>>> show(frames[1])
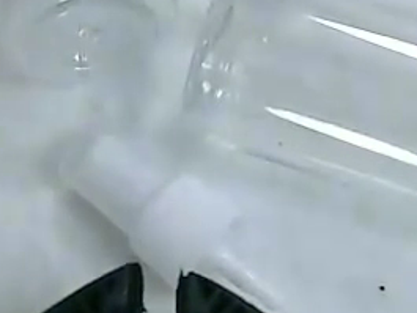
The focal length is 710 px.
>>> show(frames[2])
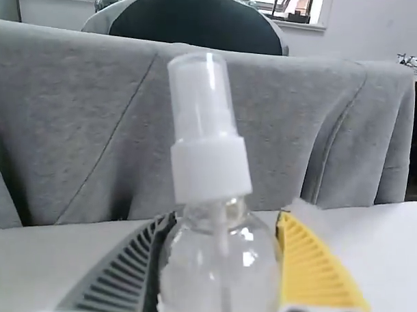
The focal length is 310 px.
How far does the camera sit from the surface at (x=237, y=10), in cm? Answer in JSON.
{"result_cm": 57.9}
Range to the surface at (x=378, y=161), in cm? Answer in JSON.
{"result_cm": 39.0}
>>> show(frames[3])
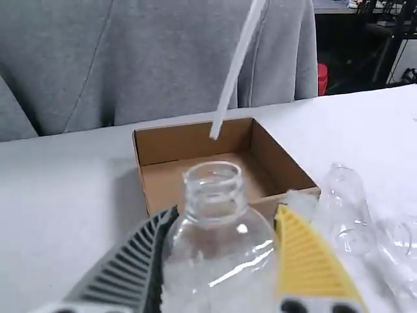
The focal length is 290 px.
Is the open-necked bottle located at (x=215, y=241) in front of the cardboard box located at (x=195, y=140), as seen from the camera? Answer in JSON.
{"result": true}
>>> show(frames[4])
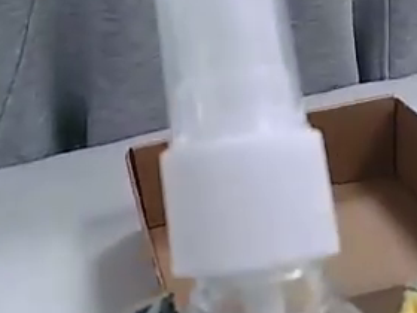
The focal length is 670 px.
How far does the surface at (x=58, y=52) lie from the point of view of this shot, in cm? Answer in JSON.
{"result_cm": 44.4}
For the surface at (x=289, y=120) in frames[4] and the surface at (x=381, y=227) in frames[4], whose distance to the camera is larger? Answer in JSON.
{"result": "surface at (x=381, y=227) in frames[4]"}
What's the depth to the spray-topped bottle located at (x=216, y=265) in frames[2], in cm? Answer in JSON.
{"result_cm": 12.1}
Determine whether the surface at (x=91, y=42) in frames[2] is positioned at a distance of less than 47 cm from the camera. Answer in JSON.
{"result": true}
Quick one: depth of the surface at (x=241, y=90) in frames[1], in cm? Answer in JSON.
{"result_cm": 19.4}
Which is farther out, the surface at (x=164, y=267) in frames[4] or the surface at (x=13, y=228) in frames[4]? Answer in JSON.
{"result": "surface at (x=13, y=228) in frames[4]"}
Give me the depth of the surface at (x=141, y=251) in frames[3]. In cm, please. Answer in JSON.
{"result_cm": 9.6}
